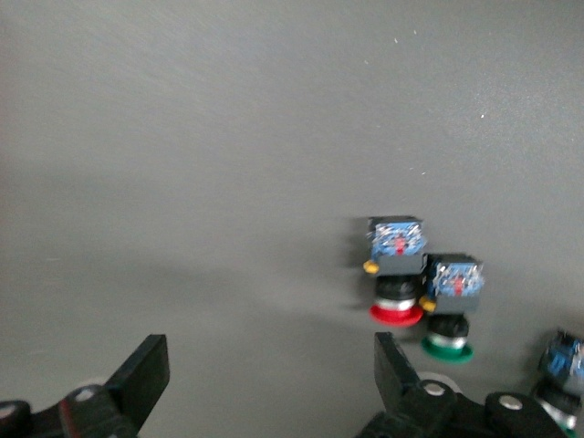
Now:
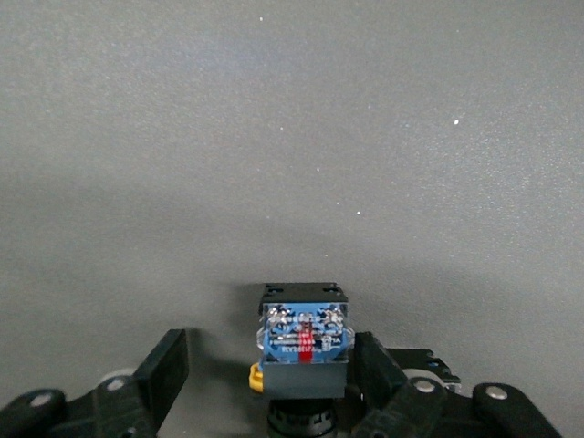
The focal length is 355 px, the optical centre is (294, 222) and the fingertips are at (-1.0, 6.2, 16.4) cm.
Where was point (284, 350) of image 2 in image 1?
[387, 248]
